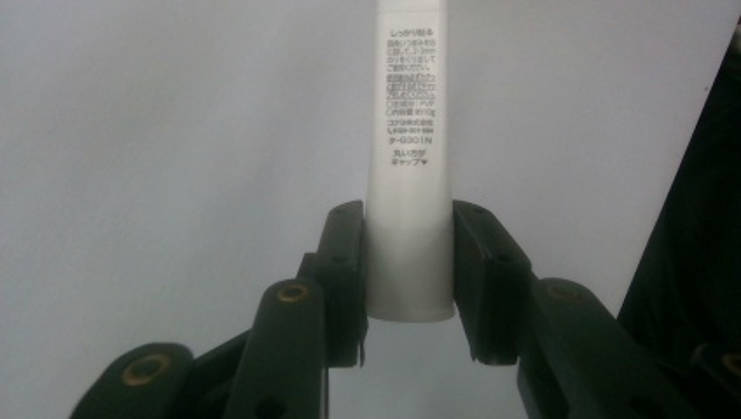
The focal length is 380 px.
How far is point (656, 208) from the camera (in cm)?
20.0
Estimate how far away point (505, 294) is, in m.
0.076
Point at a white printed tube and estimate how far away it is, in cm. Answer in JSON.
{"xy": [409, 203], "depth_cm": 9.4}
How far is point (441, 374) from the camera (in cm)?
16.9
